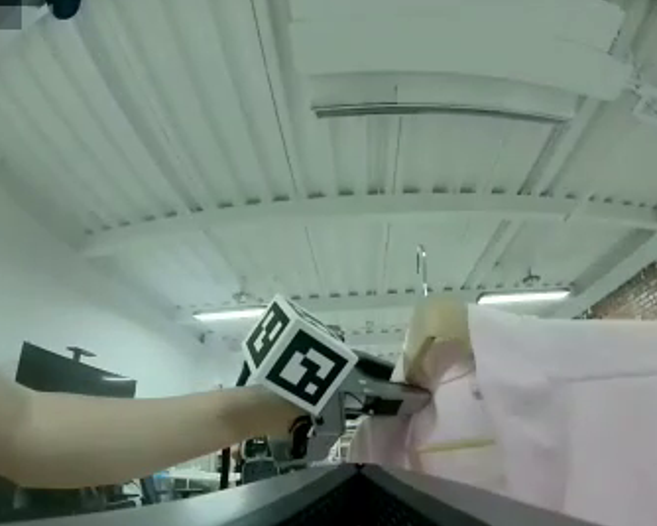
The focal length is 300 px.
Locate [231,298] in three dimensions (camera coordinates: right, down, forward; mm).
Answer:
(-1307, 444, 3917)

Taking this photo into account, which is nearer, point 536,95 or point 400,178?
point 536,95

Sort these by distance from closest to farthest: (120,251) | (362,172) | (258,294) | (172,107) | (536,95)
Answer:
(536,95) < (172,107) < (362,172) < (120,251) < (258,294)

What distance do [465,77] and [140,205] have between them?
99.69 inches

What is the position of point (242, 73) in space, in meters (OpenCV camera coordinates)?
(-0.489, -1.070, 1.590)

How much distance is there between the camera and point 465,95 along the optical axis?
135.3 centimetres

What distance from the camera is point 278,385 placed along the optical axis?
0.763ft

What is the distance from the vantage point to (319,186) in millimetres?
2333

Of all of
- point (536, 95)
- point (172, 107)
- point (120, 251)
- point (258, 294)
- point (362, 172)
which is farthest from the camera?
point (258, 294)

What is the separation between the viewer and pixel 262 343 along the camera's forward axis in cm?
24.8

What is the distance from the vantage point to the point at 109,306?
295.4 centimetres

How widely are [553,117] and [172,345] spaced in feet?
15.540

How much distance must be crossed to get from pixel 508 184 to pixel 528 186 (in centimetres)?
19.3

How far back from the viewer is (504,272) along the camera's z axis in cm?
335.2

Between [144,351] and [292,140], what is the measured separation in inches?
122.24

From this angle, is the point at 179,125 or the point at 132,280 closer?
the point at 179,125

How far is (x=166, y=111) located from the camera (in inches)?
68.57

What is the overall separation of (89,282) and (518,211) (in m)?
4.111

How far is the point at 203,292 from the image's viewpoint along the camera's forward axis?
147.10 inches

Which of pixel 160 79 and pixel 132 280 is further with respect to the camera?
pixel 132 280

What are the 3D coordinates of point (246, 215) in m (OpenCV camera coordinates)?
(-0.660, -0.391, 2.440)

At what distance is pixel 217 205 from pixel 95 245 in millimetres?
1342

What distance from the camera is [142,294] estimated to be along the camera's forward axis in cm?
352.5
